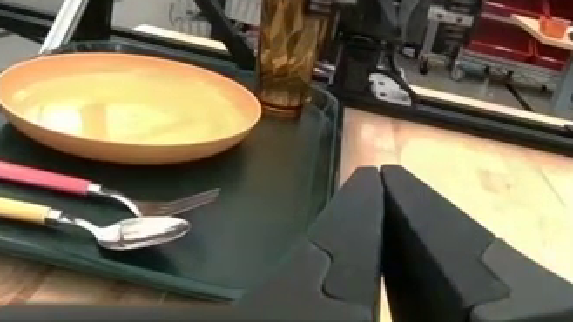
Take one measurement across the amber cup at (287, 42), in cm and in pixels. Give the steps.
Real size ≈ 7.2 cm
Edges: (258, 40), (318, 45)
Size in the image = √((318 − 258)² + (45 − 40)²) = 60 px
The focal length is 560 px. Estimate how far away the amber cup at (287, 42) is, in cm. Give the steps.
Depth = focal length × real size ÷ size in the image = 560 × 7.2 ÷ 60 = 67.2 cm
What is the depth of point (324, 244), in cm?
7.1
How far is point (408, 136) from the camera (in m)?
0.70
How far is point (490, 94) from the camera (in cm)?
360.0
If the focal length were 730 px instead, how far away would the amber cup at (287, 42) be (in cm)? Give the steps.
Depth = focal length × real size ÷ size in the image = 730 × 7.2 ÷ 60 = 87.6 cm
